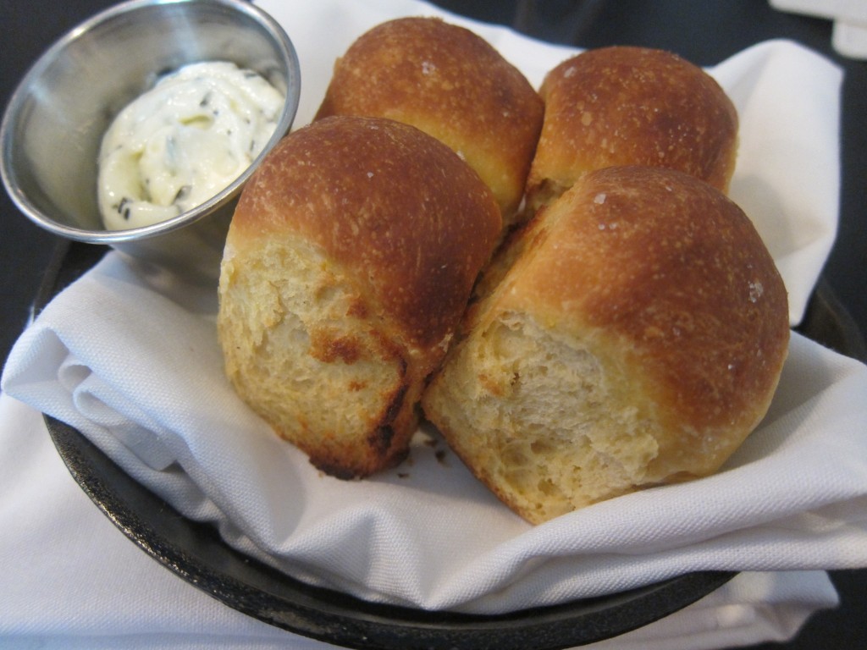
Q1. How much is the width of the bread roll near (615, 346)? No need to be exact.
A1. Approximately 6 centimetres

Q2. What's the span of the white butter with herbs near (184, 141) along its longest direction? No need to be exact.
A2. Approximately 5 centimetres

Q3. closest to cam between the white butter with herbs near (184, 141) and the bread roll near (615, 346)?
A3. The bread roll

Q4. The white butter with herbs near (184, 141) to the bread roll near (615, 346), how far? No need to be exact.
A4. Approximately 11 centimetres

